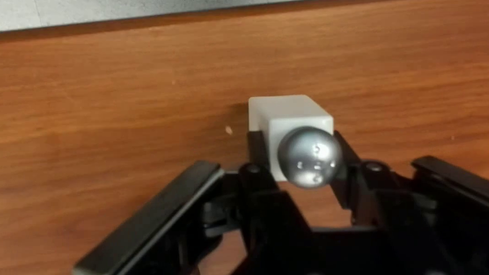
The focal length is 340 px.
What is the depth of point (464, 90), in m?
0.243
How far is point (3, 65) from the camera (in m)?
0.201
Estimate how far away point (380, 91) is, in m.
0.235
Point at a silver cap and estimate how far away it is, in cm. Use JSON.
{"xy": [310, 157], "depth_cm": 14.3}
